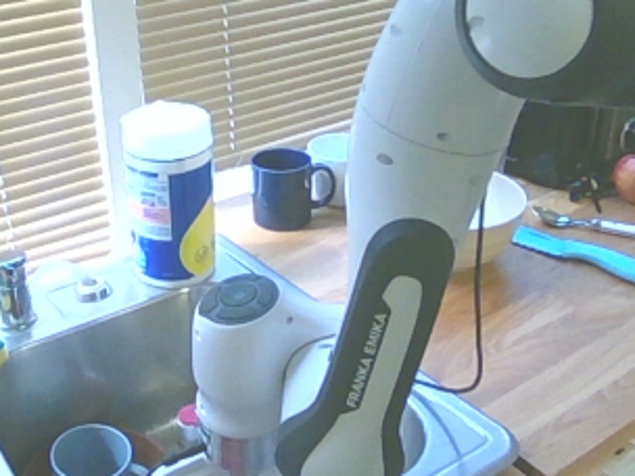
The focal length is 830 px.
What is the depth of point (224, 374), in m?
0.69
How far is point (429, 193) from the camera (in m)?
0.53
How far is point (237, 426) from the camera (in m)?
0.72
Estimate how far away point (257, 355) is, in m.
0.68
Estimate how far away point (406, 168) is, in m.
0.53
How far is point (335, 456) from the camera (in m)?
0.58
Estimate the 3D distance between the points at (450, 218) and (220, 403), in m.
0.28
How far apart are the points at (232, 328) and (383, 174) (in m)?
0.21
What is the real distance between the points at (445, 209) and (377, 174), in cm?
5.2
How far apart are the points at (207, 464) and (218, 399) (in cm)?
9.3
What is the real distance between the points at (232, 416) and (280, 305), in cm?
11.4
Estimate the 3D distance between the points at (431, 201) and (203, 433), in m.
0.34
